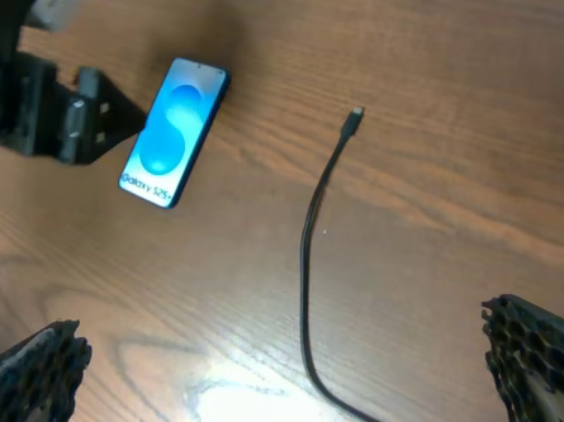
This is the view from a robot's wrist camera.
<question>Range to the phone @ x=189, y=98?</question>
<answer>Around 429 millimetres</answer>
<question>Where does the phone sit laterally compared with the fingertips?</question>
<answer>Left: 85 millimetres</answer>
